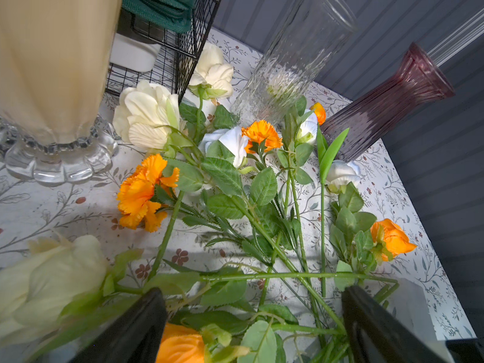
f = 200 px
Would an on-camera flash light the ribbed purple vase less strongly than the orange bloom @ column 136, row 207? Yes
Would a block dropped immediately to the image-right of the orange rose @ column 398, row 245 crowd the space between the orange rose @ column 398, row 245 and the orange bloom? No
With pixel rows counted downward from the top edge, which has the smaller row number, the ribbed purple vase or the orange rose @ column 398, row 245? The ribbed purple vase
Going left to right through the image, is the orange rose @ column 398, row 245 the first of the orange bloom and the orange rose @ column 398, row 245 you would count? No
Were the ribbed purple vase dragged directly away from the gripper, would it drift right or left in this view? Right
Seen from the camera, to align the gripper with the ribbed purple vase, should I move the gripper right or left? Right
